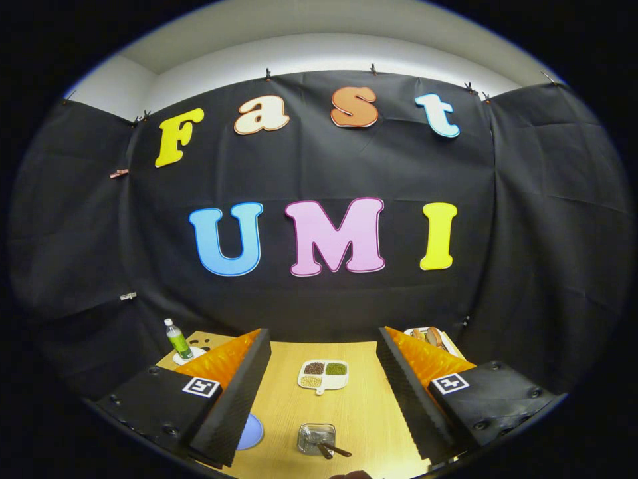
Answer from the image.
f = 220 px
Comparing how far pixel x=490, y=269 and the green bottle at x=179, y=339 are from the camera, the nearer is the green bottle at x=179, y=339.
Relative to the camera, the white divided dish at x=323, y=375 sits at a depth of 0.54 m.
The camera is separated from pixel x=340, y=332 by 0.79 m.
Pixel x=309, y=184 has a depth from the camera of 0.73 m.
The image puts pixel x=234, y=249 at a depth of 0.77 m.
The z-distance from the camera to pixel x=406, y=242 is 0.74 m.
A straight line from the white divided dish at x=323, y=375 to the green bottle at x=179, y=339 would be 0.52 m long.
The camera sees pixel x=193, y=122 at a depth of 0.71 m.
